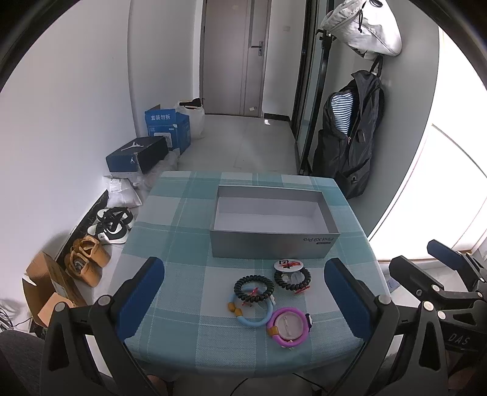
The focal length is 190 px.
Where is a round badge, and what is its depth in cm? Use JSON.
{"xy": [288, 264], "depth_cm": 25.7}
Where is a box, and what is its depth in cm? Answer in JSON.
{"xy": [271, 223], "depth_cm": 33.2}
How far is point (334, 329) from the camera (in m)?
0.194
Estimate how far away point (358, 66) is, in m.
0.479
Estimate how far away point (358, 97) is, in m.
0.413
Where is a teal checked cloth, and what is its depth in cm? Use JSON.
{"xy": [188, 330], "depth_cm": 19.1}
